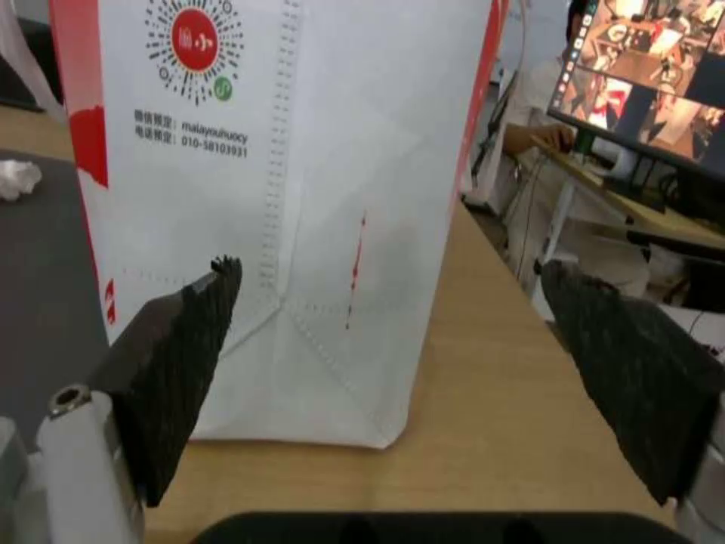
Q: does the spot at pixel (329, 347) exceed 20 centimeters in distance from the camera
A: yes
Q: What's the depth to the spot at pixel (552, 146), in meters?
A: 1.472 meters
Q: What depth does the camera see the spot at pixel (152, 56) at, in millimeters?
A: 178 millimeters
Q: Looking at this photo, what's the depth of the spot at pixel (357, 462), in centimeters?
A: 27.3 centimeters
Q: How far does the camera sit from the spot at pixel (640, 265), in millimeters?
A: 1597 millimeters
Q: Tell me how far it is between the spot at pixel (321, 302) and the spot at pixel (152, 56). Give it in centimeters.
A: 13.0 centimeters
